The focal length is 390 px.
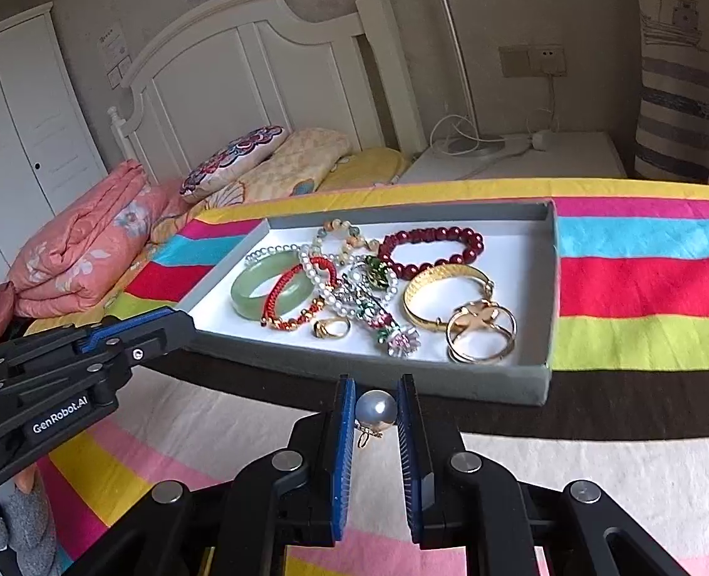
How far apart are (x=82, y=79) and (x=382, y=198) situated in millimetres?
2243

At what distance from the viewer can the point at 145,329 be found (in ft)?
0.527

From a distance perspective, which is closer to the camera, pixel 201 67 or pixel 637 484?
pixel 637 484

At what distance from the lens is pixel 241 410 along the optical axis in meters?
0.239

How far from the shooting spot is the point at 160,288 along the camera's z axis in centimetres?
44.0

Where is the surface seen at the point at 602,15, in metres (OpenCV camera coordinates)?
(0.600, -0.681, 0.623)

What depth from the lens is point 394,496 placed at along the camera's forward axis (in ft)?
0.536

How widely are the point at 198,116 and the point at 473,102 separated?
3.478ft

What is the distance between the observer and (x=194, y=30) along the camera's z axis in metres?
1.089

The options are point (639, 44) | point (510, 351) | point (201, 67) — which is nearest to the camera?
point (510, 351)

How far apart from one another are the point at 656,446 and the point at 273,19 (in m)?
1.309

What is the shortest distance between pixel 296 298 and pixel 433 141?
89.2 centimetres

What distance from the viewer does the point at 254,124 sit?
1.274 m

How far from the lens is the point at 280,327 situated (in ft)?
0.929

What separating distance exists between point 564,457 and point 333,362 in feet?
0.440

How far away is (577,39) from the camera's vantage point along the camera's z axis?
2.302 ft

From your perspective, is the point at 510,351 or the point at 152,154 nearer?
the point at 510,351

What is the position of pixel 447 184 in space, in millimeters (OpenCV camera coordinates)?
(105, -118, 419)

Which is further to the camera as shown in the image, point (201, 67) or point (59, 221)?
point (201, 67)

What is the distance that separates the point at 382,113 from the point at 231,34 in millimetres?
612

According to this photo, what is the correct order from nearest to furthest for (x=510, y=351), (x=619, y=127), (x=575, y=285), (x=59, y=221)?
(x=510, y=351) → (x=575, y=285) → (x=619, y=127) → (x=59, y=221)

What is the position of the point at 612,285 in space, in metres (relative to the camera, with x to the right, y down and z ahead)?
(0.176, -0.002, 0.221)

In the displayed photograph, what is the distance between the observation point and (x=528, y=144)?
84.4 centimetres
